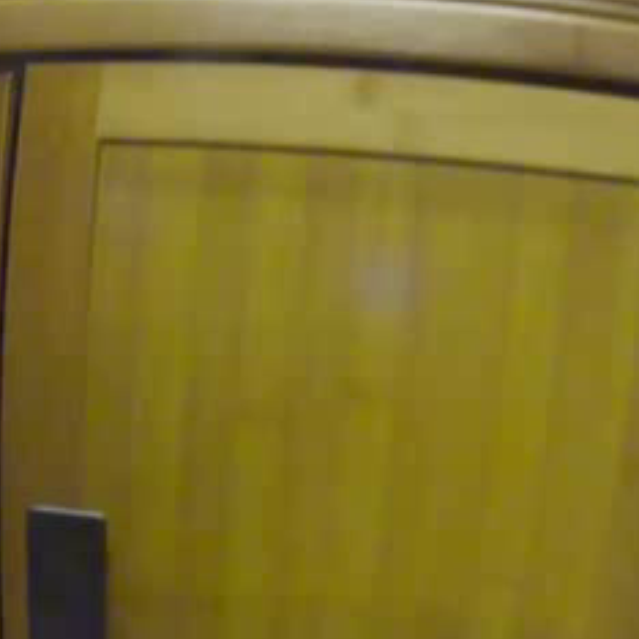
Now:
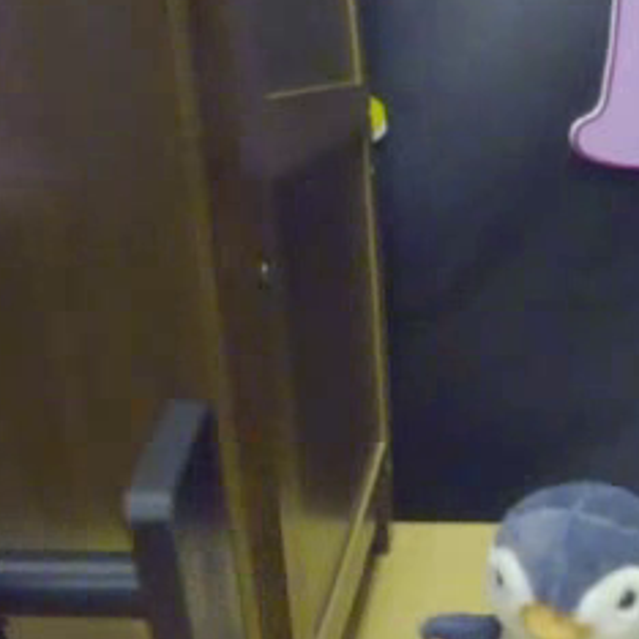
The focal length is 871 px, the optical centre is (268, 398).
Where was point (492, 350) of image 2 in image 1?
hidden
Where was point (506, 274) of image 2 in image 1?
hidden
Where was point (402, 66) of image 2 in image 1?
hidden
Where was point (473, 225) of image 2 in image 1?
hidden
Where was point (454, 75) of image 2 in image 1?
hidden
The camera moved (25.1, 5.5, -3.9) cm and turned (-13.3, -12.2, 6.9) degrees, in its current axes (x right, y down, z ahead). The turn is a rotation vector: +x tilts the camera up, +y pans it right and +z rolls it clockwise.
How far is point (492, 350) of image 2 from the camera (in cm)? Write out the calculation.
Same point in image 1: hidden, so can't triangulate
Depth ≈ 88.6 cm
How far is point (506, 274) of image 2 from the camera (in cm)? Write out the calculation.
Same point in image 1: hidden, so can't triangulate
Depth ≈ 85.3 cm
